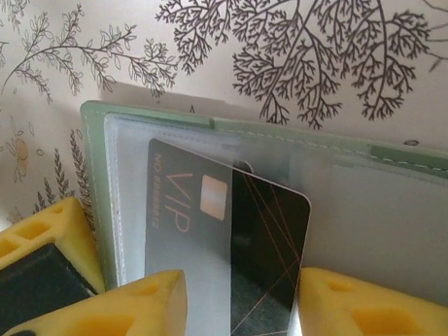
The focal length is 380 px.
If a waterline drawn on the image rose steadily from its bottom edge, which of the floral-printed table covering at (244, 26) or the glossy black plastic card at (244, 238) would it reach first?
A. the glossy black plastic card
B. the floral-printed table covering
A
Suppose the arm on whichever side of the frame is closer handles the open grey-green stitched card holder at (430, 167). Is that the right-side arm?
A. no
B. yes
B
